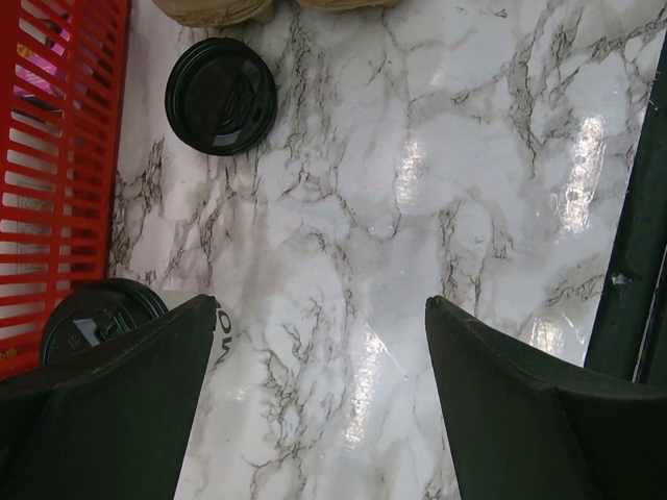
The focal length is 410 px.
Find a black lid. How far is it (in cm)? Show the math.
Position in the image: (221, 98)
Edges: (221, 39), (221, 155)
Apparent size = 155 - 39 = 116 px
Actual size ≈ 9.4 cm
Distance from the camera = focal length * actual size / apparent size = 410 * 9.4 / 116 = 33.2 cm
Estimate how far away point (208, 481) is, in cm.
34.2
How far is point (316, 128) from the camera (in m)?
0.337
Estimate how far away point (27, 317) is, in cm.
29.3
